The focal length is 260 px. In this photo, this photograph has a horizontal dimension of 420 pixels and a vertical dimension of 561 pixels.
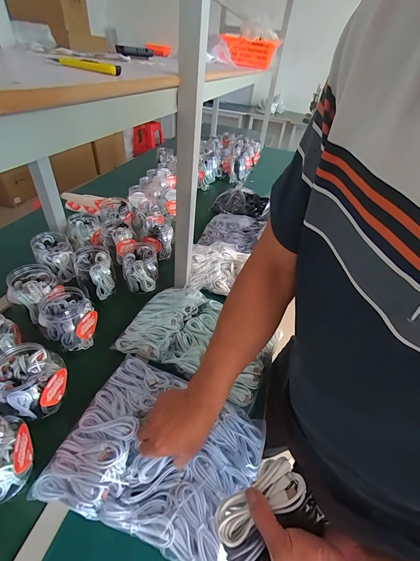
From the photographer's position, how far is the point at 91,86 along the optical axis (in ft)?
0.91

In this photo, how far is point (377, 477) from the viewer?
0.26m

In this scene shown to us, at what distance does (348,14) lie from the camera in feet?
6.26

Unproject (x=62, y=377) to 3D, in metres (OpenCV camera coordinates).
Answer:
(-0.291, 0.189, 0.512)

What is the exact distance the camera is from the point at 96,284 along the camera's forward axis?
28.77 inches

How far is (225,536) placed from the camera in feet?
1.00

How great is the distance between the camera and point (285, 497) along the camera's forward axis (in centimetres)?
32.1

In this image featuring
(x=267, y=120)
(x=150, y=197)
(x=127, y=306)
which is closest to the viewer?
(x=127, y=306)

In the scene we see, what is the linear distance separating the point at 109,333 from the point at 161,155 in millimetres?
1107

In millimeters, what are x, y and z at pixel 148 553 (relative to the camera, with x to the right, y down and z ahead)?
(-98, 437, 420)

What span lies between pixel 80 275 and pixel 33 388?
0.33 metres

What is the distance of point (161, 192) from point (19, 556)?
1.08m

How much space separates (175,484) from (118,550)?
123mm

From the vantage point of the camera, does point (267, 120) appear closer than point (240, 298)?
No

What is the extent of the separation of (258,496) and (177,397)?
0.571ft

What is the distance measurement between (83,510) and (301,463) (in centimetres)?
35.6

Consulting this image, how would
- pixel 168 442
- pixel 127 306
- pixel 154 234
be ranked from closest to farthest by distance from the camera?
pixel 168 442 → pixel 127 306 → pixel 154 234

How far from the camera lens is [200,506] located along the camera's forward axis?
1.382 feet

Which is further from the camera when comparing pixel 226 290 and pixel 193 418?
pixel 226 290

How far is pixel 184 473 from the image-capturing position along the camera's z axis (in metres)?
0.45

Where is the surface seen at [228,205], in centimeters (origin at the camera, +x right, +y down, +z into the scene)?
(8.7, -35.7, 122.1)

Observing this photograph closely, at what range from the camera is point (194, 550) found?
390 millimetres
